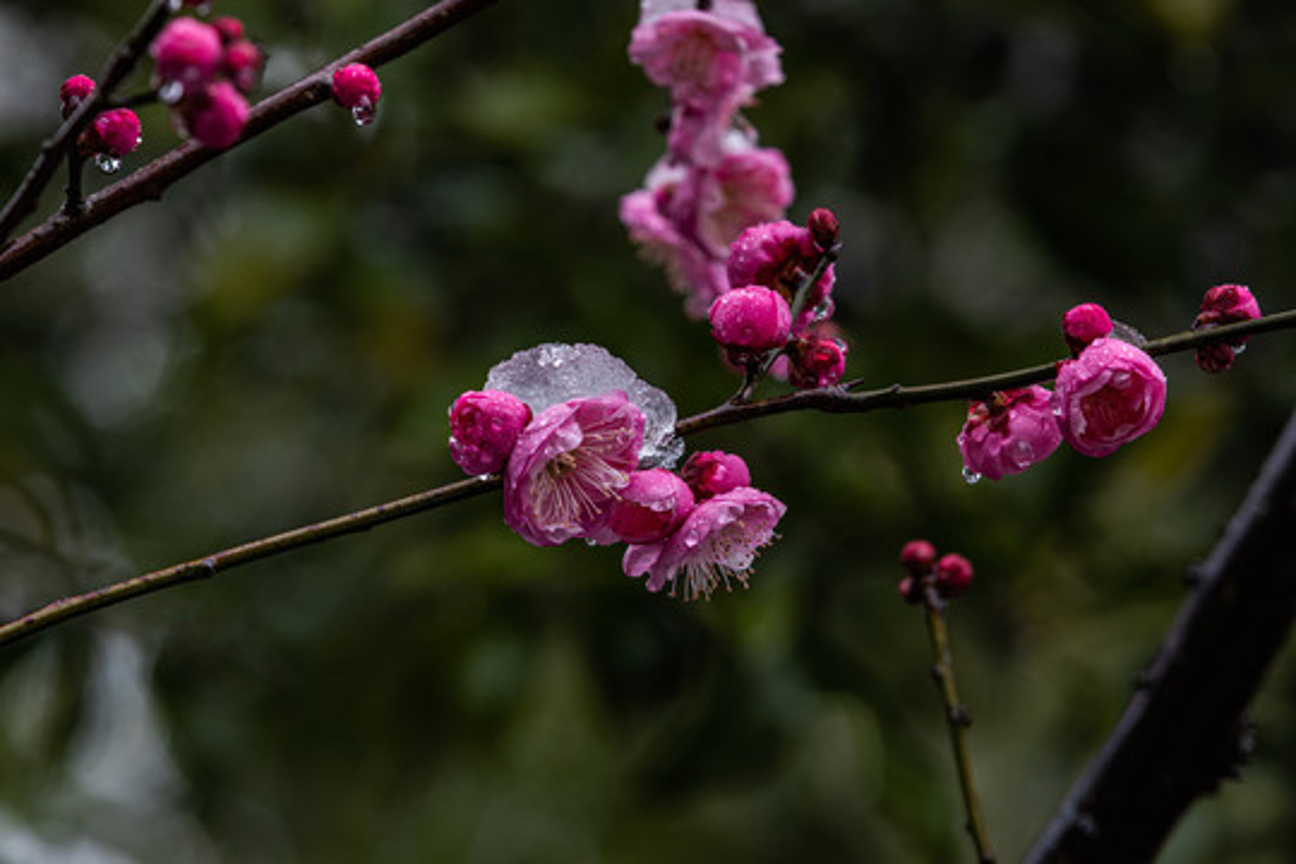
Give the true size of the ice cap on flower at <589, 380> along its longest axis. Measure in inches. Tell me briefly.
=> close to 1.1 inches
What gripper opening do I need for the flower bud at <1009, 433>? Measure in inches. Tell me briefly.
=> Somewhere near 0.6 inches.
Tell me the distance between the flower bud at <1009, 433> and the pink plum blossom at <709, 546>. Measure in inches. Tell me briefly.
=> About 2.1 inches apart.
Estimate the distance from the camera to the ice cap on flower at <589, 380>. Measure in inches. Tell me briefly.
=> It's about 11.7 inches away.
